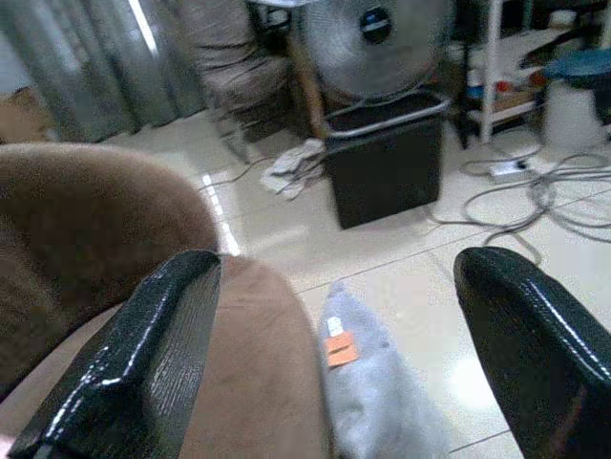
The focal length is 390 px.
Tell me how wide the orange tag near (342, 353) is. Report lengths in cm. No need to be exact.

4 centimeters

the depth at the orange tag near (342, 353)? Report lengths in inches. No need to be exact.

22 inches

